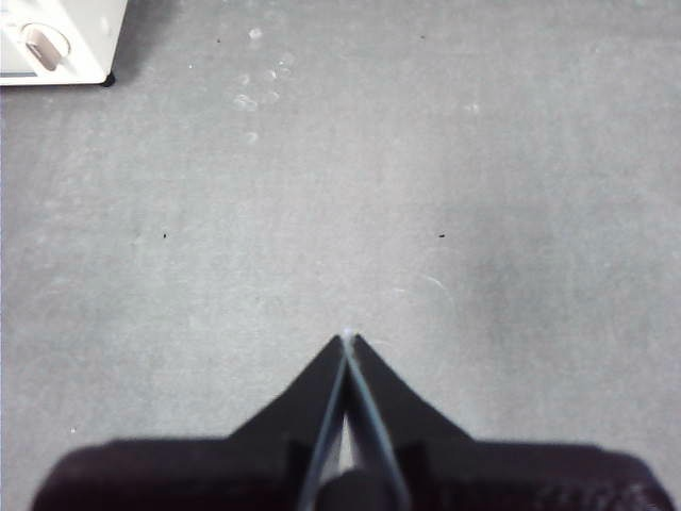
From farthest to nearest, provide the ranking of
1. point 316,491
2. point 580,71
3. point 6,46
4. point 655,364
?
point 580,71 → point 6,46 → point 655,364 → point 316,491

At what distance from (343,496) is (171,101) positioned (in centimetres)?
48.1

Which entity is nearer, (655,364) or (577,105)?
(655,364)

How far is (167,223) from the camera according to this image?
1.426 ft

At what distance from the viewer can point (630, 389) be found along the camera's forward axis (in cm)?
37.7

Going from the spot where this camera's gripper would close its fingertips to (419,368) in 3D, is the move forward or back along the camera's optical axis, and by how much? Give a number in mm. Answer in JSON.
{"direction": "forward", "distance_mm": 249}

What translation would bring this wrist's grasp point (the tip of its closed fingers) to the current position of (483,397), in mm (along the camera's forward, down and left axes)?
(240, 86, -105)

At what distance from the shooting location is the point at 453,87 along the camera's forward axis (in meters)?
0.501

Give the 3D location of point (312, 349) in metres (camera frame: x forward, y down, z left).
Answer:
(0.389, 0.078, 0.030)

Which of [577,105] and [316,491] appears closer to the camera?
[316,491]

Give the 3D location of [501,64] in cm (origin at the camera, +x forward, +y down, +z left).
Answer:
(51.4, -20.2, -16.3)

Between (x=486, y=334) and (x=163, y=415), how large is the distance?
262 millimetres

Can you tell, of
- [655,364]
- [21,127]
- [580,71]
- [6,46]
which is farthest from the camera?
[580,71]

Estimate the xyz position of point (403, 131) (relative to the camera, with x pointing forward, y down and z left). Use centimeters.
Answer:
(47.8, -12.2, -5.5)

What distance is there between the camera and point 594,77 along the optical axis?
50.7cm

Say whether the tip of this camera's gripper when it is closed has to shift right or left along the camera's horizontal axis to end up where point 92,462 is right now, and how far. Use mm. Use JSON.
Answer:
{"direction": "left", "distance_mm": 29}

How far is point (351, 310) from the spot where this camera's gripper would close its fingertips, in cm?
27.0

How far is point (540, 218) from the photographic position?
43.9 cm

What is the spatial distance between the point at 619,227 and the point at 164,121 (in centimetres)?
44.4

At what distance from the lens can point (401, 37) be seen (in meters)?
0.530

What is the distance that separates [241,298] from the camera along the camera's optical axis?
407 mm

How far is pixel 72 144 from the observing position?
1.537 feet

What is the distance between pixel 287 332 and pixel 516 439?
0.194 m

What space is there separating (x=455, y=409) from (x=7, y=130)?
1.624 feet

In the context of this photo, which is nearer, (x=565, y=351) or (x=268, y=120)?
(x=565, y=351)

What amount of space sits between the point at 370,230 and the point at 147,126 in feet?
0.813

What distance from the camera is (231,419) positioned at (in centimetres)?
36.6
